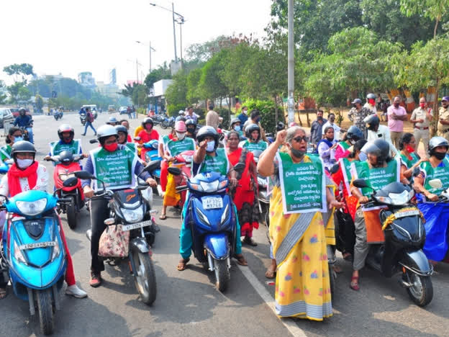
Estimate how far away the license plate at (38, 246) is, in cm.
397.6
